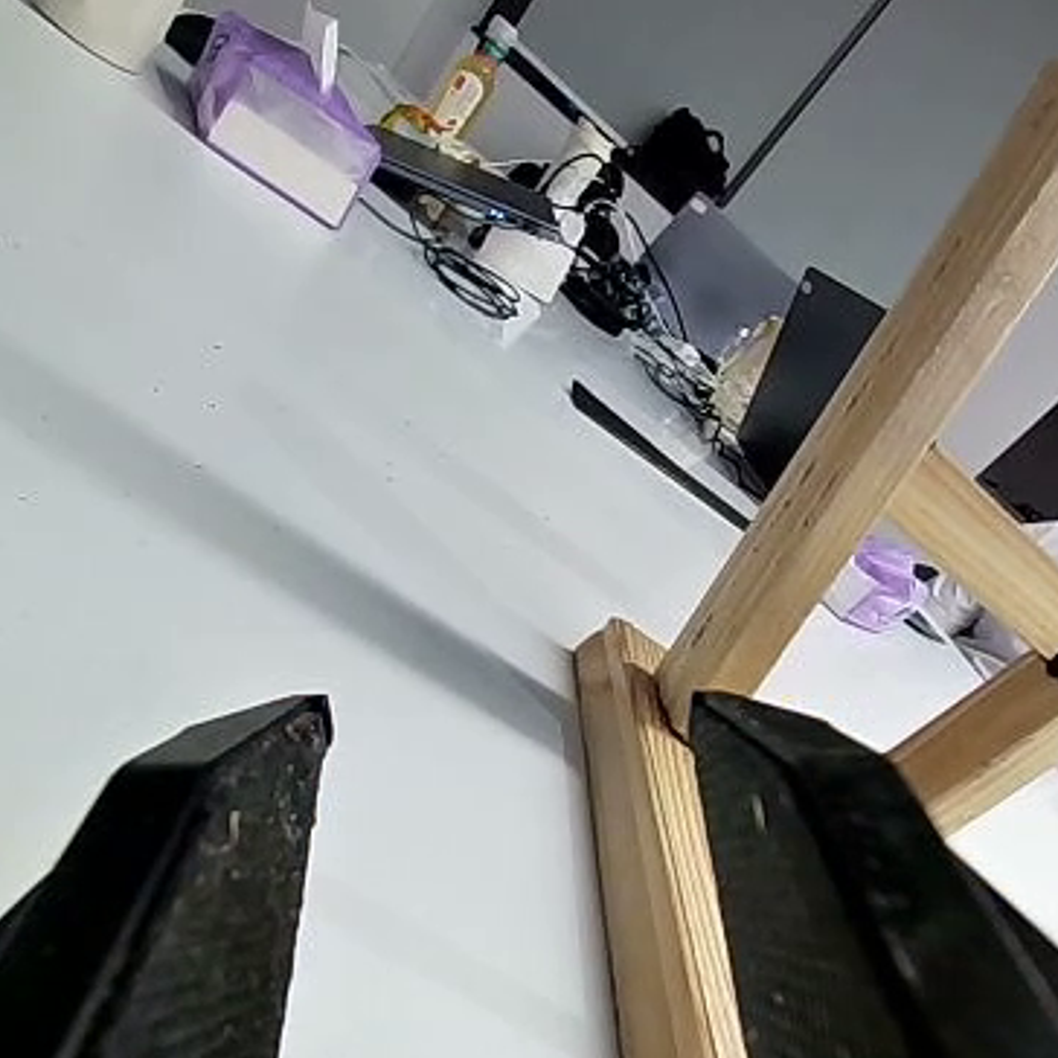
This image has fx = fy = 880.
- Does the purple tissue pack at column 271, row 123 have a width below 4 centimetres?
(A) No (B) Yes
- A
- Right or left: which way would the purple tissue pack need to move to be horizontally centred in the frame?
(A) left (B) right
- B
